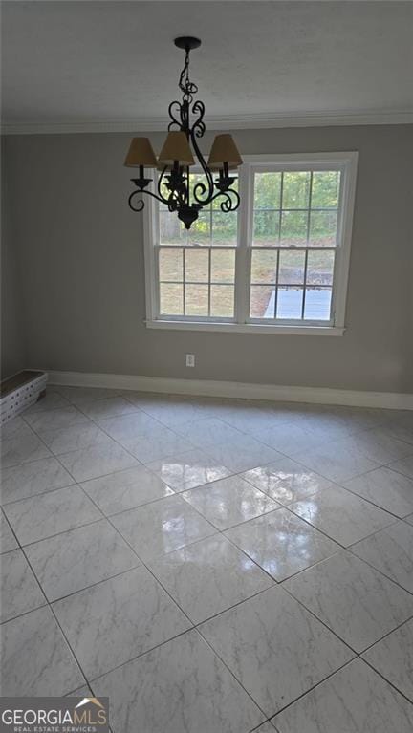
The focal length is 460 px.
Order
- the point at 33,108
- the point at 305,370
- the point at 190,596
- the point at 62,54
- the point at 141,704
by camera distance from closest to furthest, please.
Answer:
the point at 141,704 → the point at 190,596 → the point at 62,54 → the point at 33,108 → the point at 305,370

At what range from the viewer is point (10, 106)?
347cm

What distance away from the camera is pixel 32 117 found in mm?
3766

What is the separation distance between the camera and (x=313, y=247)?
13.0ft

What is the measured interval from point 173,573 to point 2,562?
83 centimetres

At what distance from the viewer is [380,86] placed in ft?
9.66

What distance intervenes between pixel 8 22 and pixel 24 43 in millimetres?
227

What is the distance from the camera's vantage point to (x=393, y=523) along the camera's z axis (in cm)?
252

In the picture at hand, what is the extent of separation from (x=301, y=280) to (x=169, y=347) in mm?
1381

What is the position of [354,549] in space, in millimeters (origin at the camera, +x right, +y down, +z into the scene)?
(744, 920, 2301)

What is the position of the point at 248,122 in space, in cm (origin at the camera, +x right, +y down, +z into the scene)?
(34, -199, 373)

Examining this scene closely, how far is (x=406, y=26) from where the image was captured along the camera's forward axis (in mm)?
2111

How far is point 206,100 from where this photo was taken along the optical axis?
327 cm

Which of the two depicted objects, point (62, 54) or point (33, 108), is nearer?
point (62, 54)

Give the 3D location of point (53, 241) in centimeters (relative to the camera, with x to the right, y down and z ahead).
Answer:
(-145, -118, 432)

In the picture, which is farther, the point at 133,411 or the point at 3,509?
the point at 133,411

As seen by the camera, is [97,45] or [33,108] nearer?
[97,45]

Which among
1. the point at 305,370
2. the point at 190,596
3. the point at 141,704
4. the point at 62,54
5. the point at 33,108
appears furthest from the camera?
the point at 305,370

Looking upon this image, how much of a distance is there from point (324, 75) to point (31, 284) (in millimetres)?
3133

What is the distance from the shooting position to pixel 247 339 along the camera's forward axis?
4.25m

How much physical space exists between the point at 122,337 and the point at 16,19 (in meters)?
2.72

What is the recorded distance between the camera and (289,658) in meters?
1.71

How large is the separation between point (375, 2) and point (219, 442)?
2692mm
